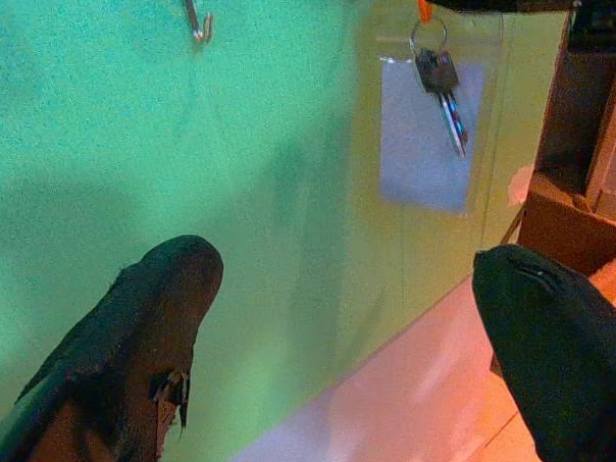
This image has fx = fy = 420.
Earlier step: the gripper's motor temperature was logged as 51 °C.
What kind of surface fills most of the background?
A smooth green panel or wall
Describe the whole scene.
Two dark gripper fingers reach in from the bottom corners toward a smooth green surface. Keys hang on a ring at the upper right in front of a pale rectangle, and a metal hook is visible at the upper left. Brown cardboard can be seen along the right side.
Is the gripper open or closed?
The gripper is open, with its two fingers spread well apart.
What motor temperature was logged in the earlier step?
The logged motor temperature was 51 °C.
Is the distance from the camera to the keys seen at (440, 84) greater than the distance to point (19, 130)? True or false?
True
